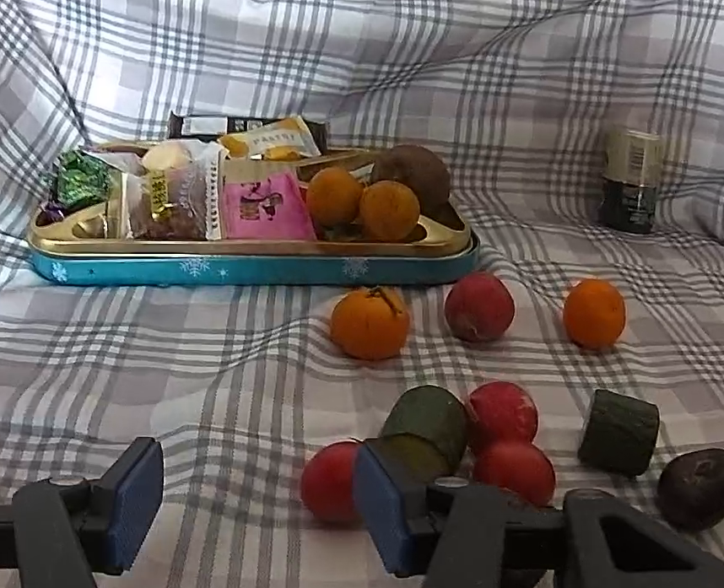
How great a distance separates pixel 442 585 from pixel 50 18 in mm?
591

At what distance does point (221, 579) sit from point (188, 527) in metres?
0.024

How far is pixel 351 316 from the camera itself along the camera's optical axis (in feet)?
1.108

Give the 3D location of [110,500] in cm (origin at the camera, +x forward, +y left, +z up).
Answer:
(9.8, 4.3, -3.6)

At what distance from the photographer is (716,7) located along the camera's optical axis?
0.488 metres

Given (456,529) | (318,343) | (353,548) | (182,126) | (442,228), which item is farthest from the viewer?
(182,126)

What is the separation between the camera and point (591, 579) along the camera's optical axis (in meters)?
0.071

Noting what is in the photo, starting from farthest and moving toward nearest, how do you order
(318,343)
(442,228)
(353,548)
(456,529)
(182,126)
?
1. (182,126)
2. (442,228)
3. (318,343)
4. (353,548)
5. (456,529)

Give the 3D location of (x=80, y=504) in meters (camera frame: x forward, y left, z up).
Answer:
(0.095, 0.047, -0.036)

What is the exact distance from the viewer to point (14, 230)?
0.405m

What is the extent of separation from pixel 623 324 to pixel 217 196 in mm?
269

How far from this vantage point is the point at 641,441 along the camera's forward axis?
0.269 metres

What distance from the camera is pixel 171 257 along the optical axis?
37.4 cm

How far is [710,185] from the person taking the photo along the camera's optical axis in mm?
568

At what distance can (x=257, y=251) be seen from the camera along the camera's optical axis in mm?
385

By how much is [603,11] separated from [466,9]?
144mm

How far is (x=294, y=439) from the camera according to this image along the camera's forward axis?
28.0 cm

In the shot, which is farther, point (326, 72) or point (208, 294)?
point (326, 72)

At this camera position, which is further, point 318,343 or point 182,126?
point 182,126

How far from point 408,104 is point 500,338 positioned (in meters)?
0.284

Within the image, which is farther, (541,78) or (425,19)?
(541,78)

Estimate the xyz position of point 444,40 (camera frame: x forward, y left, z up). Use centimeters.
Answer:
(50.8, -7.6, 21.6)
